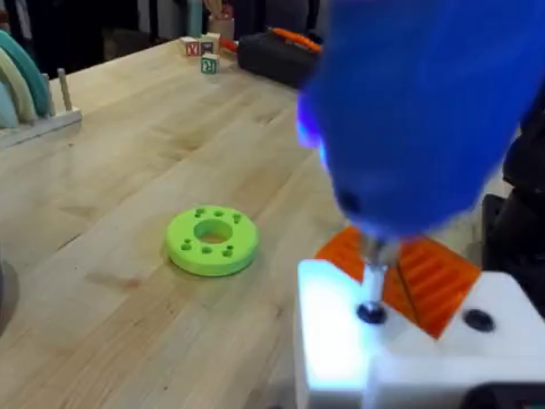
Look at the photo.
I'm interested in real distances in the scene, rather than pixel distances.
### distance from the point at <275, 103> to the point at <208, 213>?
0.375 meters

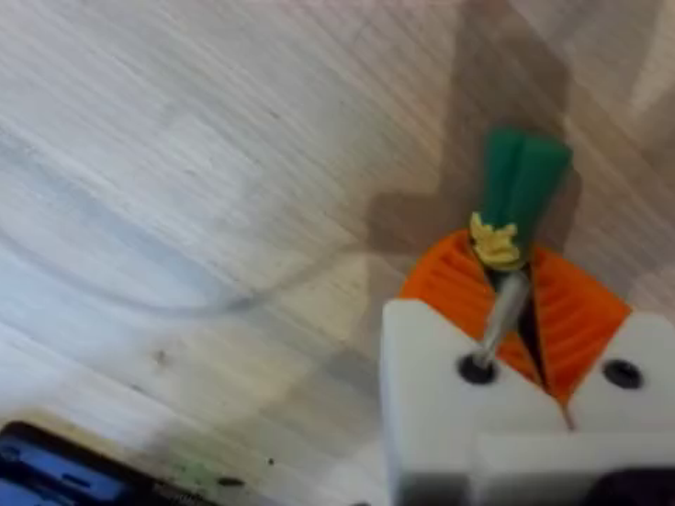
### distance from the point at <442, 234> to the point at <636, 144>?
0.075 meters

